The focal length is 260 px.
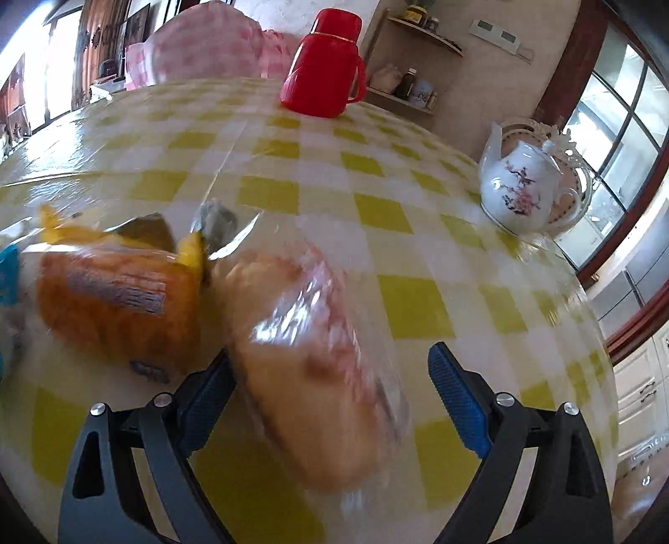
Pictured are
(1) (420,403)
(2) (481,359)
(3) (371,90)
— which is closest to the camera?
(1) (420,403)

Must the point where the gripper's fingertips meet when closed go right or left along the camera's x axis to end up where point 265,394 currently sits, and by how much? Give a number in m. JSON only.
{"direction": "left", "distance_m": 0.025}

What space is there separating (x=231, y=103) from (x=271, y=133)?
0.189m

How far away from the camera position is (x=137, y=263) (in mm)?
77

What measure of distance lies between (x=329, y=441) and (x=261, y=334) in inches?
1.72

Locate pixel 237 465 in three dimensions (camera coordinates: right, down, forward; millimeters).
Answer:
(-45, 86, 88)

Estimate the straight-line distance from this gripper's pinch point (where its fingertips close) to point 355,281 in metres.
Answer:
0.063

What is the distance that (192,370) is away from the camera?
110mm

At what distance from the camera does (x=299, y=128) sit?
0.354 meters

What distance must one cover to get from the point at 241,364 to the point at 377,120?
0.630 meters

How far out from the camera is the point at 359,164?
31.9cm

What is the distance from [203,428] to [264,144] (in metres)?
0.313

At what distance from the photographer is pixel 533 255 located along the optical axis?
33.6 centimetres

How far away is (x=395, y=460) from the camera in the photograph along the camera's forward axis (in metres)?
0.108

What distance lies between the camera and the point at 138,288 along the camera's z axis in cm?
7.3

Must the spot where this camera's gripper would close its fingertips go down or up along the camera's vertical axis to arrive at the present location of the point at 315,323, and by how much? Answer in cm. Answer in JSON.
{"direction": "up", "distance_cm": 2.1}

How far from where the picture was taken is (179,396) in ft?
0.225

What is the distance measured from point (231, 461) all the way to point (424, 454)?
0.102 metres

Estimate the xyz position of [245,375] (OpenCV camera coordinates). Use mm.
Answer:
(-33, 35, 84)

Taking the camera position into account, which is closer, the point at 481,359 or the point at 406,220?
the point at 481,359

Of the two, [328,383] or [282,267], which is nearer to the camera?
[328,383]

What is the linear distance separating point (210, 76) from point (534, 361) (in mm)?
1244

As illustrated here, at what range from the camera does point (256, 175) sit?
0.235 metres

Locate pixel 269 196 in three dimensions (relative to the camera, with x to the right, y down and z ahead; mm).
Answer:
(-59, -72, 216)

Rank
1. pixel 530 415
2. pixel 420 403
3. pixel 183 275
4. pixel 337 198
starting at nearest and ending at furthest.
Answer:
pixel 530 415
pixel 183 275
pixel 420 403
pixel 337 198

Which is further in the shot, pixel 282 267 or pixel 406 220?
pixel 406 220

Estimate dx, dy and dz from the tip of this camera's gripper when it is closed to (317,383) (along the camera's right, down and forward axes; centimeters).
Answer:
(-0.7, -0.3, -5.2)
